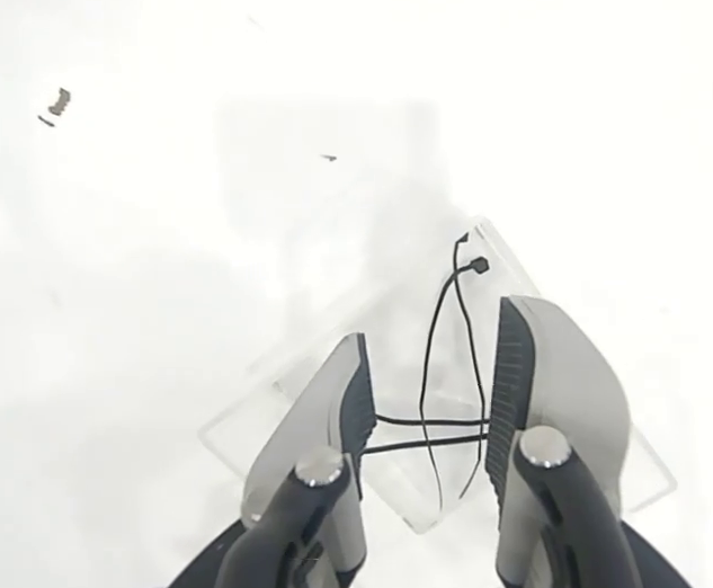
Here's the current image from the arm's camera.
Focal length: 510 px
Point 455,139 appears at a camera distance of 14.7 cm.
Point 643,398 appears at a camera distance of 15.7 cm.
Point 589,504 appears at a camera distance of 7.0 cm.
Point 79,167 appears at a camera distance of 16.5 cm.
